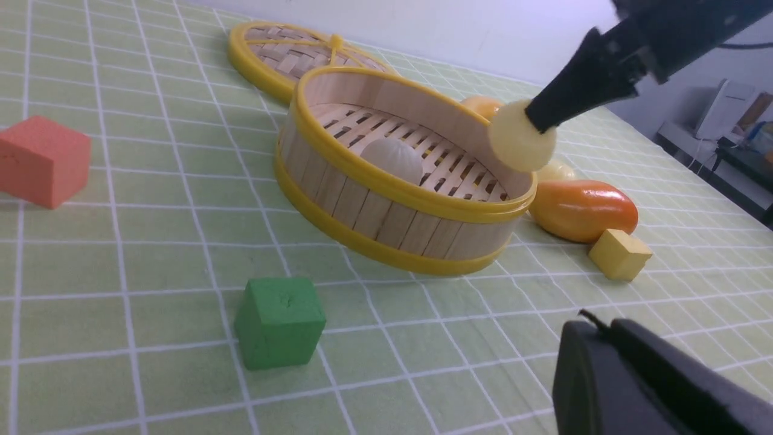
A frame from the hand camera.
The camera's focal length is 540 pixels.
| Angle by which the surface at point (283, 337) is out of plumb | 2 deg |
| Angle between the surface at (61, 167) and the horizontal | 87 deg |
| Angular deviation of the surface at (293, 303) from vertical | 88 deg |
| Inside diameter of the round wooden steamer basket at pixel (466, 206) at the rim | 21.0 cm |
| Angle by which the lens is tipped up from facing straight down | 59 deg |
